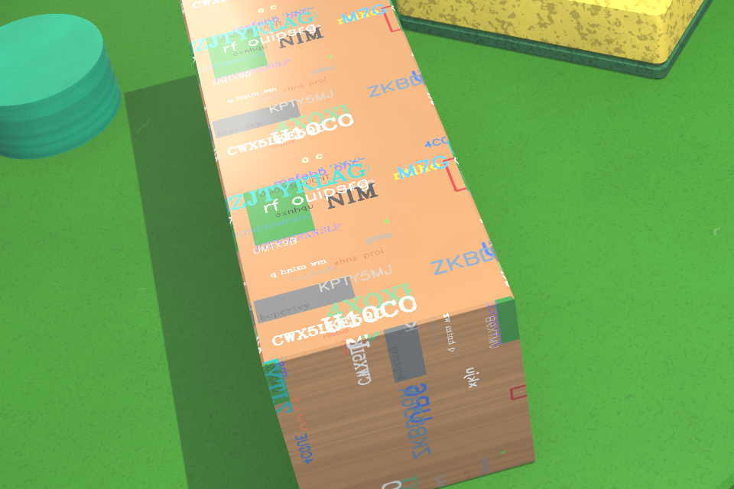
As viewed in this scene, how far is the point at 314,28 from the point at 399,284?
12.6 centimetres

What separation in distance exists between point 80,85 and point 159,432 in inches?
6.38

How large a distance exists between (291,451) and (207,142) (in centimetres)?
19.2

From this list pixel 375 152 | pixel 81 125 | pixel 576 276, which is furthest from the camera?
pixel 81 125

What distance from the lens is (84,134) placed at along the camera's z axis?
0.60 m

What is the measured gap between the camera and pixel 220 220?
0.55 meters

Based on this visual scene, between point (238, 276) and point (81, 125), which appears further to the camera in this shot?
point (81, 125)

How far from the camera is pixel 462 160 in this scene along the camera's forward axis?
0.56 m

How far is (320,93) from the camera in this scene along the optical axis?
48.2cm

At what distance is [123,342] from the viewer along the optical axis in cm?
51.7

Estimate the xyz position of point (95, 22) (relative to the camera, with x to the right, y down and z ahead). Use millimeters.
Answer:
(-117, -95, 660)

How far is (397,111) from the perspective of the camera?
0.47 meters

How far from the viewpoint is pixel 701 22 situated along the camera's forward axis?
0.59m

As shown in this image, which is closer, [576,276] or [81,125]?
[576,276]

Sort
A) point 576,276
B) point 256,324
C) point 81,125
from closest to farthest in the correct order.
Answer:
1. point 256,324
2. point 576,276
3. point 81,125

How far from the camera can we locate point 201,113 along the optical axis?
0.60 meters

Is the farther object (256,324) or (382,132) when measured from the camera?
(382,132)

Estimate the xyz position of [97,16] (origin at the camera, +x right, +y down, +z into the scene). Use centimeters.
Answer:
(-11.6, -9.9, 66.3)

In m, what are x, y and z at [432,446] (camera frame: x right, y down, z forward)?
(0.019, 0.058, 0.439)

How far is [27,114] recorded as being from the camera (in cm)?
58.2

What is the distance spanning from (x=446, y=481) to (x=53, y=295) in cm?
16.8

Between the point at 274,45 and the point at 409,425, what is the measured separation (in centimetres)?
14.4

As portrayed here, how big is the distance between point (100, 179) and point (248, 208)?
5.90 inches
